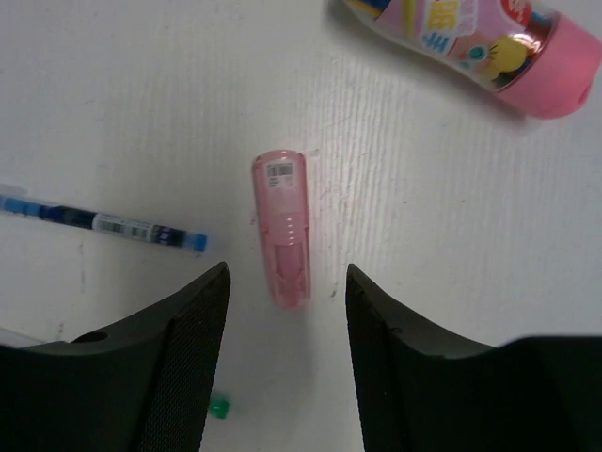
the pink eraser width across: 1.1 in.
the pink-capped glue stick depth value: 6.6 in.
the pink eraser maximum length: 3.3 in.
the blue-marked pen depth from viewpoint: 7.5 in.
